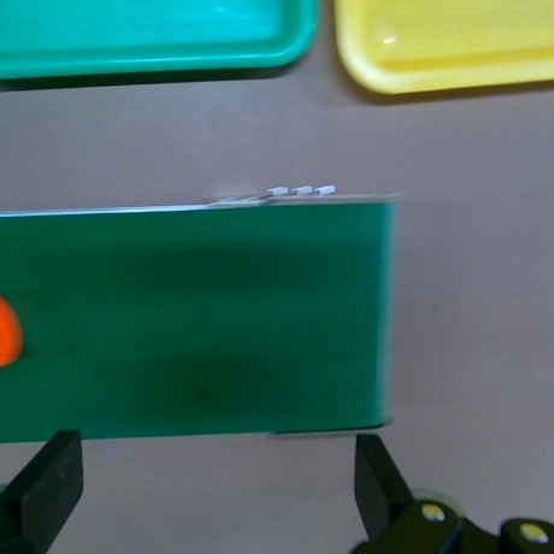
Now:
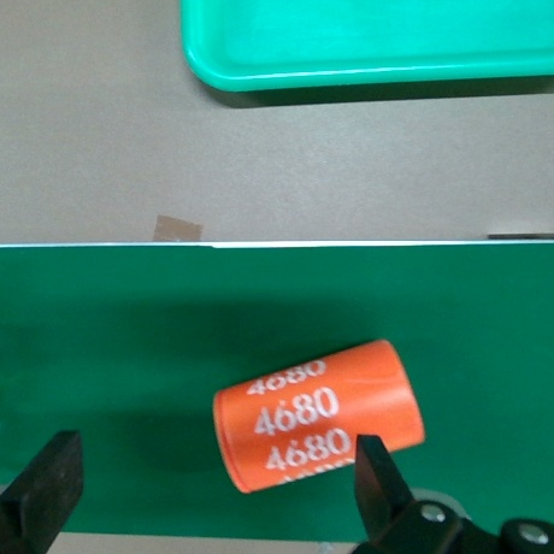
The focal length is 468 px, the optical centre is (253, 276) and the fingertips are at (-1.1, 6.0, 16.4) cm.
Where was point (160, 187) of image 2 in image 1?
out of view
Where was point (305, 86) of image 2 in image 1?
[32, 76]
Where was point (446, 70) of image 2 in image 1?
[148, 64]
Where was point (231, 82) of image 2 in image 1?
out of view
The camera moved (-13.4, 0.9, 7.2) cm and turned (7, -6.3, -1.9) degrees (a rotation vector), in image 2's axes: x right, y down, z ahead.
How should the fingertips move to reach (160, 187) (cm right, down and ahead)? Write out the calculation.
Match in image 1: out of view, so can't triangulate
Depth by eye ≈ 29.1 cm
Right of the camera = (x - centre x) · depth / focal length = (160 - 253) · 29.1 / 468 = -5.8 cm
Down from the camera = (y - centre y) · depth / focal length = (187 - 276) · 29.1 / 468 = -5.5 cm
From the fingertips = (right, down, depth) - fingertips = (-5.8, -5.5, 29.1) - (-1.1, 6.0, 16.4) = (-4.7, -11.5, 12.7) cm
Is that point where the fingertips would close? no
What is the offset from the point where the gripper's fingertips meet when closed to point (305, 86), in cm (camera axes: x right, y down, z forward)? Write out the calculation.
Match in image 1: (32, 76)
Lens distortion: small
Corrected for the turn = (32, 76) rotated by (-7, 6.3, 1.9) degrees = (105, 142)
Shift in x = 105 - 305 = -200 px
Pixels from centre = 105 - 253 = -148 px
Depth = (focal length · move right - pixels from centre · move ahead) / shift = (468 · (-13.4) - (-148) · 7.2) / (-200) = (-6271.2 - (-1065.6)) / (-200) = -5205.6 / (-200) = 26.0 cm
Right of the camera = (x - centre x) · depth / focal length = (305 - 253) · 26.0 / 468 = 2.9 cm
Down from the camera = (y - centre y) · depth / focal length = (86 - 276) · 26.0 / 468 = -10.6 cm
From the fingertips = (right, down, depth) - fingertips = (2.9, -10.6, 26.0) - (-1.1, 6.0, 16.4) = (4.0, -16.6, 9.6) cm
Is that point where the fingertips would close? no
